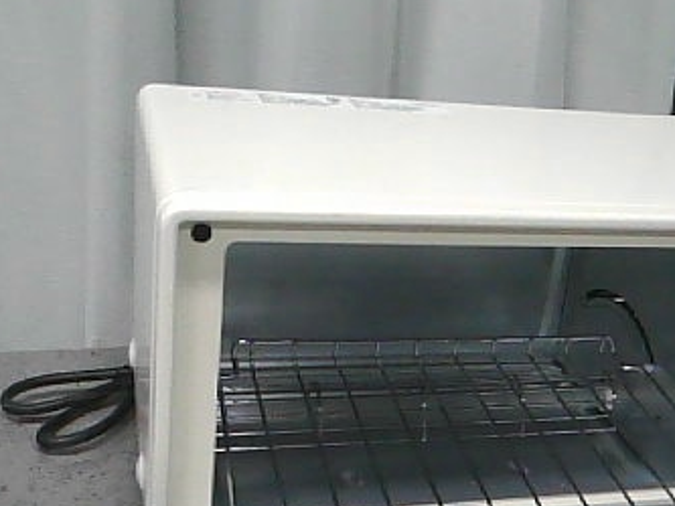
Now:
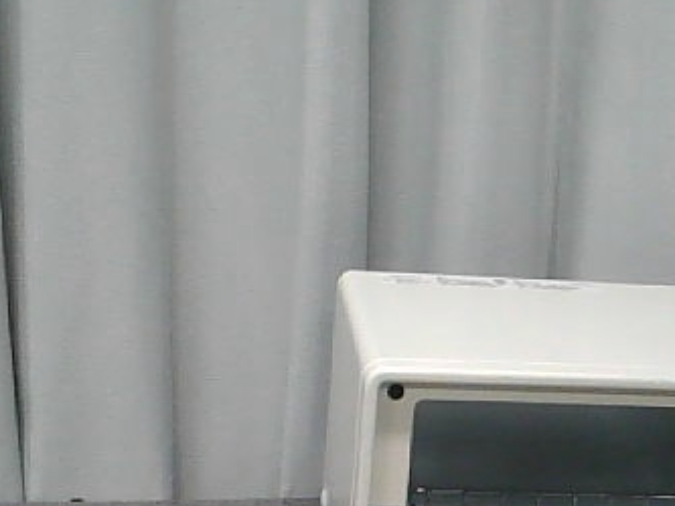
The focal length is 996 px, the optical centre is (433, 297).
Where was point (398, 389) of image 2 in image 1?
[204, 230]
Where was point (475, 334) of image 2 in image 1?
[300, 163]
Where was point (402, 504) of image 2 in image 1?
[216, 357]
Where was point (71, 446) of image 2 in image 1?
out of view
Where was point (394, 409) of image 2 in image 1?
[200, 254]
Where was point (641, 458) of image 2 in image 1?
[488, 298]
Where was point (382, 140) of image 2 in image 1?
out of view
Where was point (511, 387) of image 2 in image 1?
[342, 226]
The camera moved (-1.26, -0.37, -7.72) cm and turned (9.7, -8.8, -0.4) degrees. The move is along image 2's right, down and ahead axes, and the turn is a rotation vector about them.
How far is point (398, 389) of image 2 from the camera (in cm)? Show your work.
Match in image 1: (204, 230)
Lens distortion: small
Without the rotation = (204, 230) rotated by (-9.7, 8.8, 0.4) degrees = (361, 398)
Disparity in x = 361 - 398 = -37 px
Pixels from centre = 361 - 433 = -72 px
Depth = (focal length * move right - pixels from centre * move ahead) / disparity = (996 * (-1.26) - (-72) * (-7.72)) / (-37) = (-1254.96 - 555.84) / (-37) = -1810.8 / (-37) = 48.9 cm
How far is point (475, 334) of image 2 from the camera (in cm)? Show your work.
Match in image 1: (300, 163)
Lens distortion: small
Without the rotation = (300, 163) rotated by (-9.7, 8.8, 0.4) degrees = (455, 333)
Disparity in x = 455 - 475 = -20 px
Pixels from centre = 455 - 433 = 22 px
Depth = (focal length * move right - pixels from centre * move ahead) / disparity = (996 * (-1.26) - 22 * (-7.72)) / (-20) = (-1254.96 - (-169.84)) / (-20) = -1085.12 / (-20) = 54.3 cm
